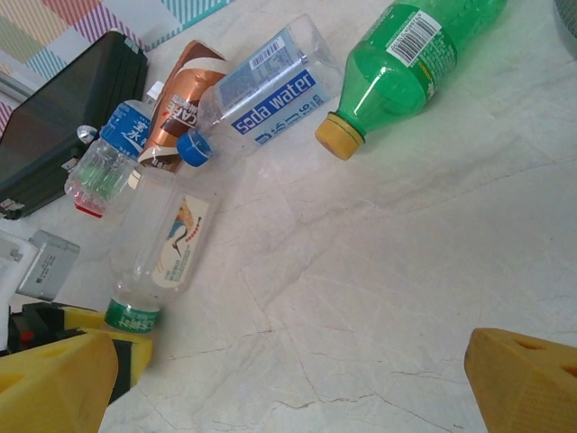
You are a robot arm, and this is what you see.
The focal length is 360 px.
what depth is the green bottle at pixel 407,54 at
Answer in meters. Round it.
0.21

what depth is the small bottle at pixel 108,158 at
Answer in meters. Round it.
0.38

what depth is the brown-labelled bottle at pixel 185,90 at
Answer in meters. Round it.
0.34

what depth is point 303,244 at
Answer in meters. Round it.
0.26

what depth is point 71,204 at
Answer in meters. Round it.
0.50

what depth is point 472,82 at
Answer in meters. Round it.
0.24

